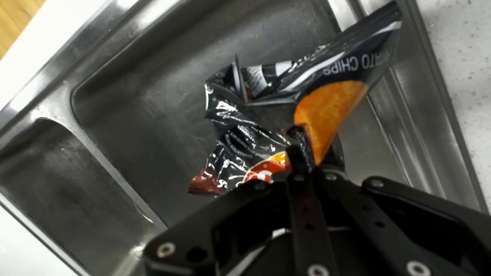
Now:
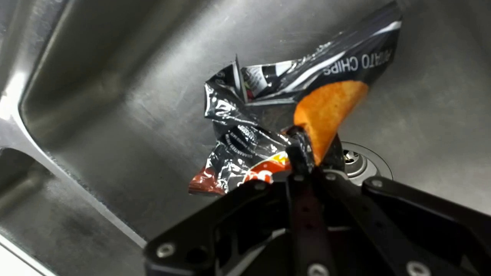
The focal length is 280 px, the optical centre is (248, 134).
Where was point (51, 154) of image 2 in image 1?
[86, 131]
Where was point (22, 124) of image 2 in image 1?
[70, 104]
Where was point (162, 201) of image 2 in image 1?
[158, 174]
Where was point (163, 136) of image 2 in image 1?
[163, 125]
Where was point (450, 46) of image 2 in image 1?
hidden
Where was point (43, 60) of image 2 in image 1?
[105, 66]
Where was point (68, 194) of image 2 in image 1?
[63, 165]
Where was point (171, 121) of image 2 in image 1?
[171, 115]
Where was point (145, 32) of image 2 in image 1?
[166, 51]
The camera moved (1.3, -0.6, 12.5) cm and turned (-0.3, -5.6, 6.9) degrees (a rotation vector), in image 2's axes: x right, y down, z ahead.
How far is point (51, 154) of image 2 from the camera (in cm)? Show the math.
In image 1: (86, 131)
Lens distortion: small
Corrected for the turn = (86, 131) rotated by (0.3, 5.6, -6.9) degrees = (121, 147)
Parallax in x = 121 - 51 = 70 px
Pixels from centre = 121 - 248 = -127 px
Depth = (focal length × move right - pixels from centre × move ahead) / parallax = (280 × 1.3 - (-127) × 12.5) / 70 = (364 - (-1587.5)) / 70 = 1951.5 / 70 = 27.9 cm
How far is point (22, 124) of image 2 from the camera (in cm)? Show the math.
In image 1: (70, 104)
Lens distortion: small
Corrected for the turn = (70, 104) rotated by (0.3, 5.6, -6.9) degrees = (104, 123)
Parallax in x = 104 - 22 = 82 px
Pixels from centre = 104 - 248 = -144 px
Depth = (focal length × move right - pixels from centre × move ahead) / parallax = (280 × 1.3 - (-144) × 12.5) / 82 = (364 - (-1800)) / 82 = 2164 / 82 = 26.4 cm
